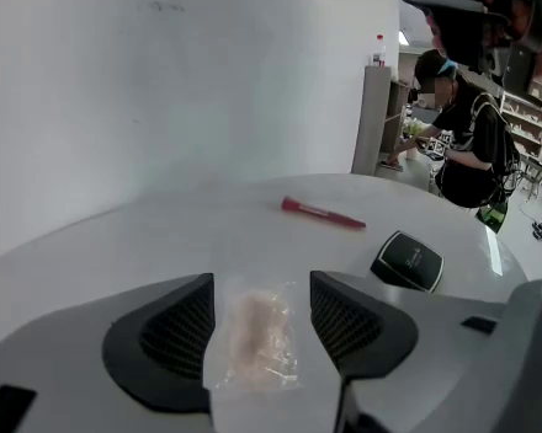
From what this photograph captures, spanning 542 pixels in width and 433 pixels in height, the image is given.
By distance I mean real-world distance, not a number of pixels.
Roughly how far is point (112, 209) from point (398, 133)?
5.683 ft

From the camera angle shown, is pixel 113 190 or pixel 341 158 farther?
pixel 341 158

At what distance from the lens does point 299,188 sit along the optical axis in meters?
0.310

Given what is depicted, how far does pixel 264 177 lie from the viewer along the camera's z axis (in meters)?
0.517

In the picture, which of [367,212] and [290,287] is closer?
[290,287]

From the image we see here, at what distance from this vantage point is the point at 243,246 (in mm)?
211

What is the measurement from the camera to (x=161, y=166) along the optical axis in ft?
0.981

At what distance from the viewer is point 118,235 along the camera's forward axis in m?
0.209

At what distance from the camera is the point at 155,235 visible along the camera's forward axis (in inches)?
8.51

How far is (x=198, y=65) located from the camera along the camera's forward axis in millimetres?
250

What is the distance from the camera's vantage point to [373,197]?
28.8cm

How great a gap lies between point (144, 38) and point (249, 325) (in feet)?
1.300

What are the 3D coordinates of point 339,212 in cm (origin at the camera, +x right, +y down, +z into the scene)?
(9.7, -0.4, 25.8)

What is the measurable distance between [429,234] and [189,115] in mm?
432

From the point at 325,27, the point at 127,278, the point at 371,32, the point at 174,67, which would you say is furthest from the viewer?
the point at 371,32

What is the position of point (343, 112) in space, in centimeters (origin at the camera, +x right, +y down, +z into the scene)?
(32.0, -44.2, 69.6)

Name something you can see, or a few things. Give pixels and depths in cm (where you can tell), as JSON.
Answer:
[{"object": "clear packet", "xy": [256, 337]}, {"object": "compact", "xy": [405, 261], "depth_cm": 16.5}]

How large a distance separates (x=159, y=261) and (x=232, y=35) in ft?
1.353
